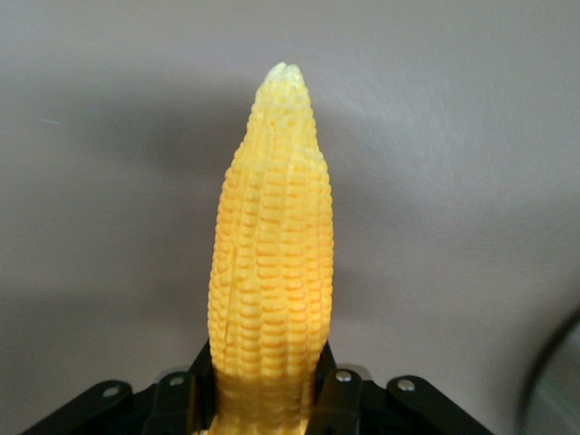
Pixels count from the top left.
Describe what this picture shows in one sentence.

An ear of yellow corn stands upright between the black jaws of a gripper, in front of a plain grey surface.

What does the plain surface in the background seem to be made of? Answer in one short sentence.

It looks like smooth, dull grey metal.

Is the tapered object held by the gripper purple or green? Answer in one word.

Yellow

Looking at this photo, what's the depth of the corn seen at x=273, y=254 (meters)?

Roughly 0.119 m

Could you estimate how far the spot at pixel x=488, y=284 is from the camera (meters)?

Roughly 0.191 m

